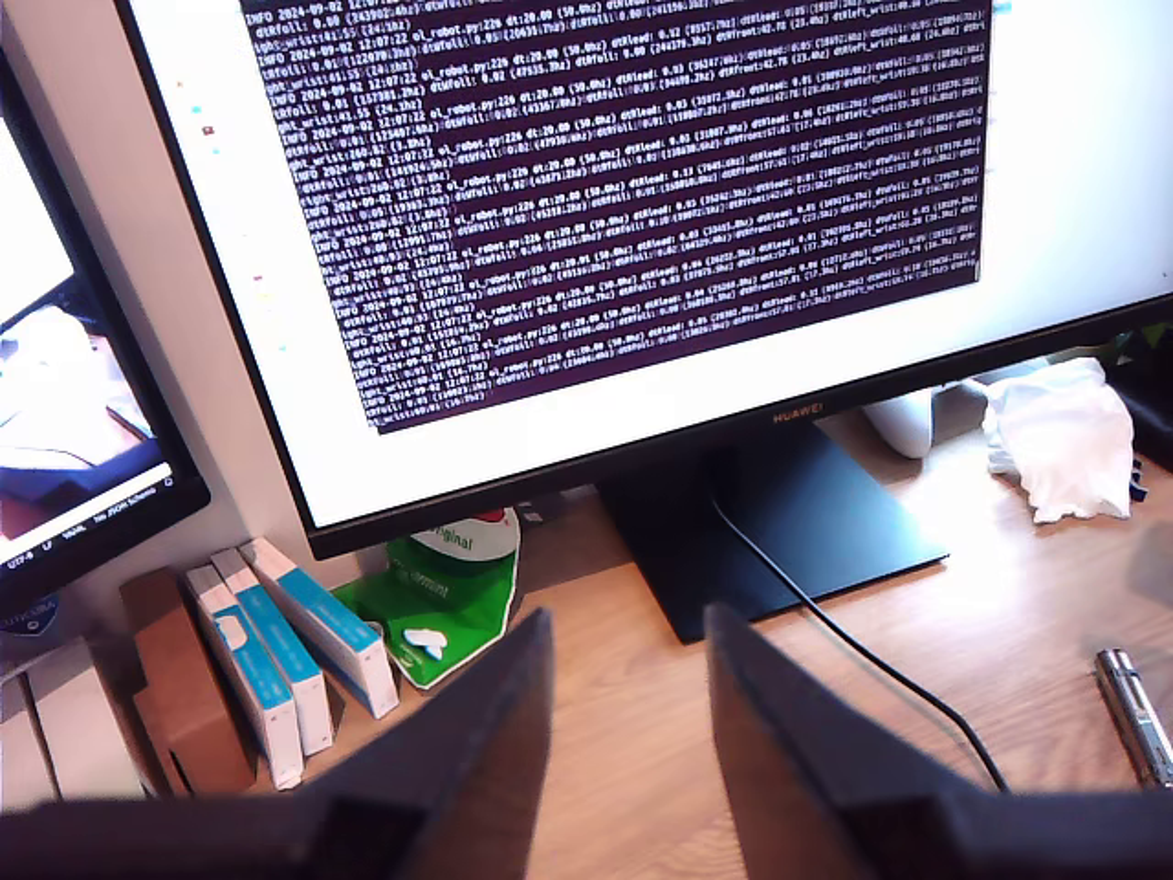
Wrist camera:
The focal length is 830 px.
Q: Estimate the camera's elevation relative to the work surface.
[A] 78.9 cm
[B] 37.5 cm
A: B
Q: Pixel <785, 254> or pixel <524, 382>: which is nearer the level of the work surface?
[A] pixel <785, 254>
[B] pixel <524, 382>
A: B
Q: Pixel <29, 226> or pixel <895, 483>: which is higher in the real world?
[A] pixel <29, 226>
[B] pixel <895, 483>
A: A
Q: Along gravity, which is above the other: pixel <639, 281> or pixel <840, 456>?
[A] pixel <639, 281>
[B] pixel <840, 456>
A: A
